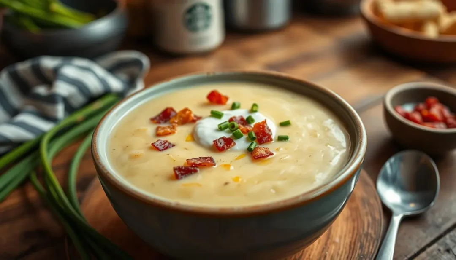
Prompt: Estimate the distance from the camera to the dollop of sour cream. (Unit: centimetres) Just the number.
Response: 40.3

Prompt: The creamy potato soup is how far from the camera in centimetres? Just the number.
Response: 39.1

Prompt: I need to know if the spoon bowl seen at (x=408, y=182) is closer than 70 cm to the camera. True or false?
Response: True

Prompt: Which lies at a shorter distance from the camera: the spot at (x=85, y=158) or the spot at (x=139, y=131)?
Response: spot at (x=139, y=131)

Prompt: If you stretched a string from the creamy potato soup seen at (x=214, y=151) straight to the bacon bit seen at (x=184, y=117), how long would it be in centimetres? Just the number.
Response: 4.3

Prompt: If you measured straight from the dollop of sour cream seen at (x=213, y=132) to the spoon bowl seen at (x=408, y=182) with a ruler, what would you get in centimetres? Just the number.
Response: 13.9

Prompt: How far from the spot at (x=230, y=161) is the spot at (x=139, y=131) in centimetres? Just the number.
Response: 6.9

